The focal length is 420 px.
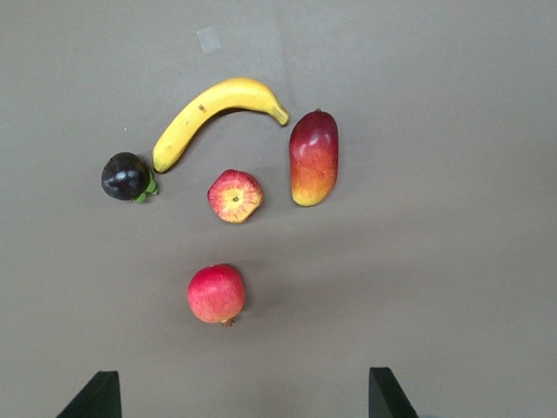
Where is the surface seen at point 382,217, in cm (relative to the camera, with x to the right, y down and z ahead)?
(14.6, 1.2, 59.4)

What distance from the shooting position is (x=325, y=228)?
59.7 cm

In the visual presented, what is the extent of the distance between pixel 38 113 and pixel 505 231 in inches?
26.29

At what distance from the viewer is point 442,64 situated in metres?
0.558

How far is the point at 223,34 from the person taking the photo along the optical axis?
55.2cm

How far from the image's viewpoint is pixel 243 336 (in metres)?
0.626

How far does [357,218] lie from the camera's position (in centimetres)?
59.4

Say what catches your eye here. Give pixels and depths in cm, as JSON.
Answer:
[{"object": "apple", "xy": [235, 196], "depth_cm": 52.8}]

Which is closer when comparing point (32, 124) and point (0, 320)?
point (32, 124)

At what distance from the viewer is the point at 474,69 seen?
559 mm

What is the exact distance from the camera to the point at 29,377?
0.638m

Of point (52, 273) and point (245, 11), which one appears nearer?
point (245, 11)

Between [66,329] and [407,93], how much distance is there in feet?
1.957

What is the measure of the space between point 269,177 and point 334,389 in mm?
339

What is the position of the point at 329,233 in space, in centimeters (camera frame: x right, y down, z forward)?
(7.2, 3.5, 59.8)

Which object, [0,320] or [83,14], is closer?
[83,14]

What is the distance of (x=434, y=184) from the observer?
1.920ft

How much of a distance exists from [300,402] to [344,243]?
0.858 ft
